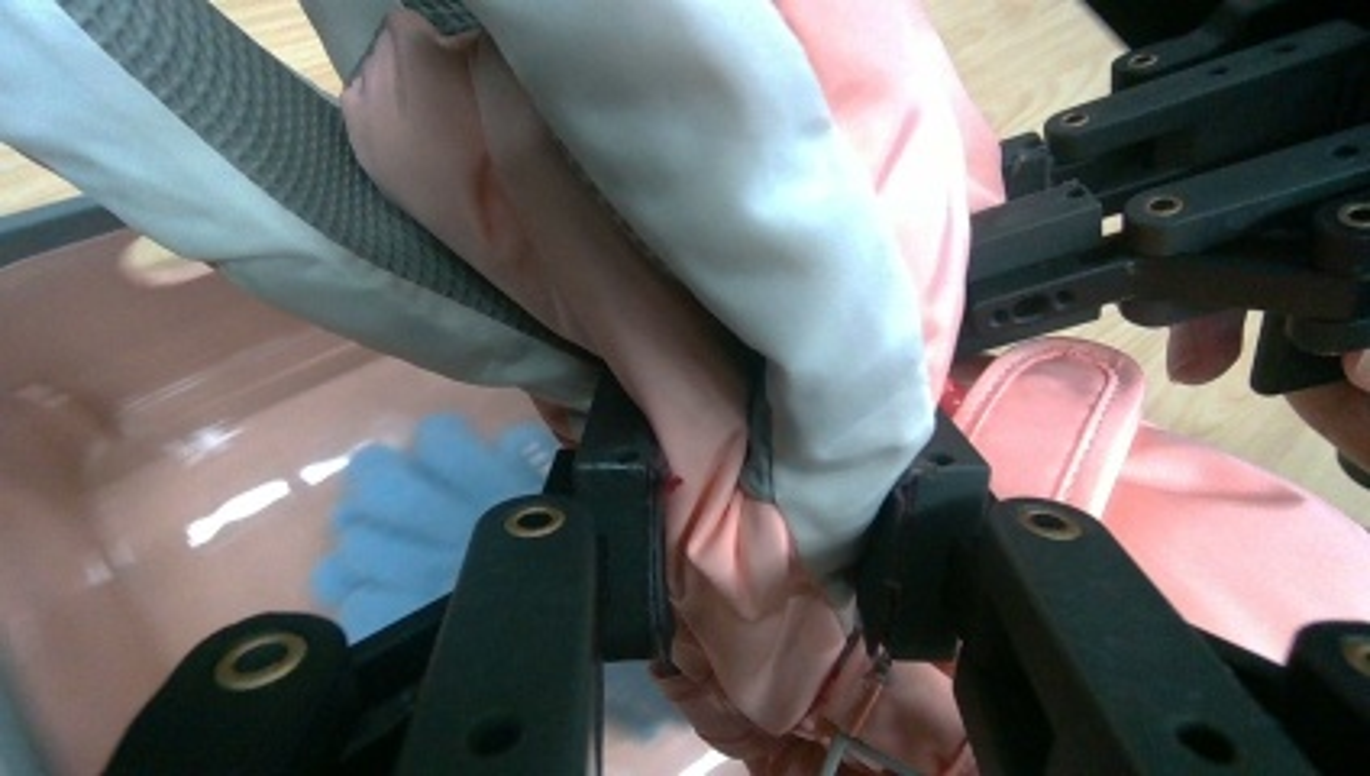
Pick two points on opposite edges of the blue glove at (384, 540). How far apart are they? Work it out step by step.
Actual size ≈ 7.3 cm
Edges: (327, 604), (479, 436)
Size in the image = √((479 - 327)² + (604 - 436)²) = 227 px
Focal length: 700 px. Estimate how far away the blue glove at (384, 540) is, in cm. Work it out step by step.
Depth = focal length · actual size / size in the image = 700 · 7.3 / 227 = 22.5 cm
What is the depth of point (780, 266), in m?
0.062
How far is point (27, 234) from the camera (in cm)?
16.7
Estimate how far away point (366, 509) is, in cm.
23.9
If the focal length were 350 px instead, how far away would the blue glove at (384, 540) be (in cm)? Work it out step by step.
Depth = focal length · actual size / size in the image = 350 · 7.3 / 227 = 11.3 cm
